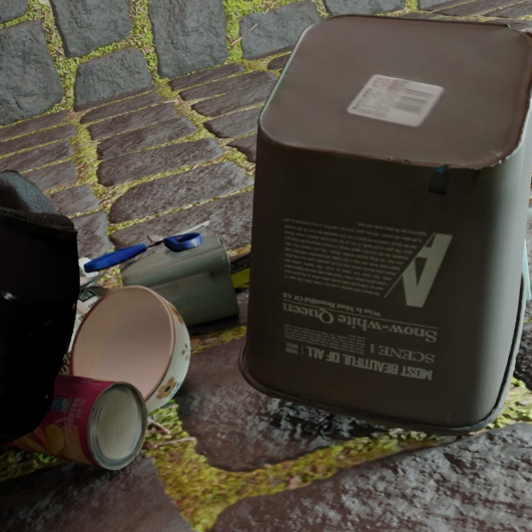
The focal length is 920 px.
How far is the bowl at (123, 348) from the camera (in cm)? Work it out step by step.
Opposite edges: (81, 319), (188, 370)
True size ≈ 10.2 cm
Size in the image = √((188 - 81)² + (370 - 319)²) = 119 px
Distance = focal length × true size / size in the image = 920 × 10.2 / 119 = 78.9 cm
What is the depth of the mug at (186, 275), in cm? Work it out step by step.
Opposite edges: (122, 283), (229, 256)
True size ≈ 10.8 cm
Size in the image = √((229 - 122)² + (283 - 256)²) = 110 px
Distance = focal length × true size / size in the image = 920 × 10.8 / 110 = 90.3 cm
